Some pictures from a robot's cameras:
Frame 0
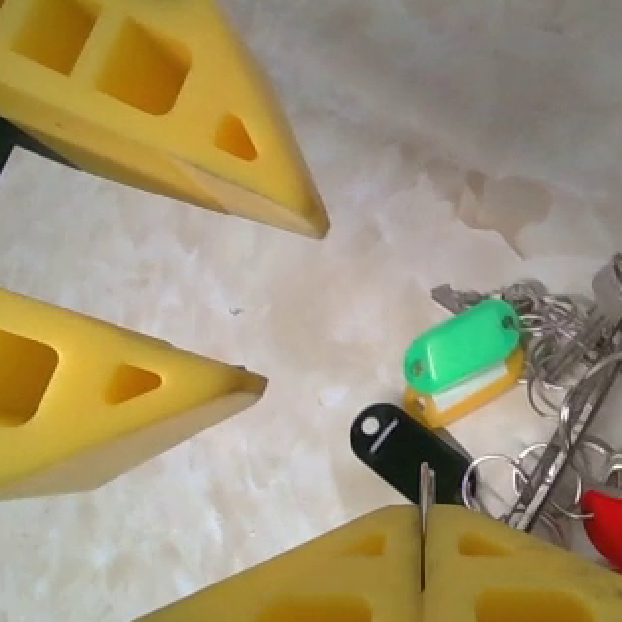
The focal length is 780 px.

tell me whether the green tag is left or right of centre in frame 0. right
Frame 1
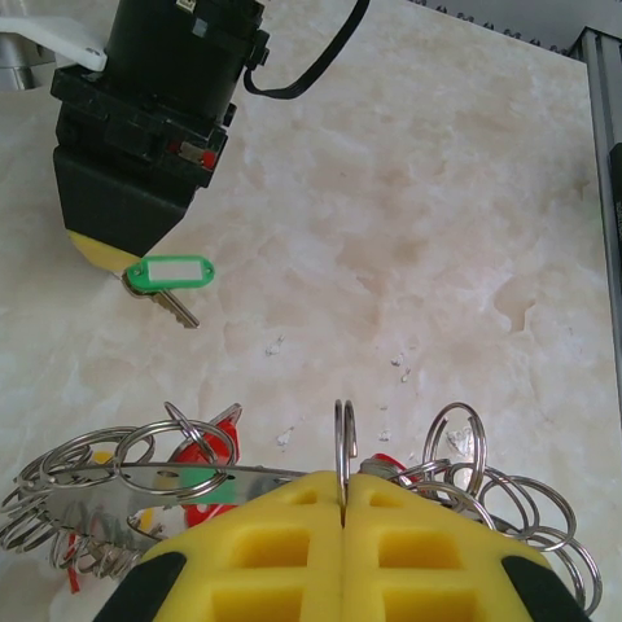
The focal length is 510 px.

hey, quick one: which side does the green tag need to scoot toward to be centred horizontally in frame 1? right
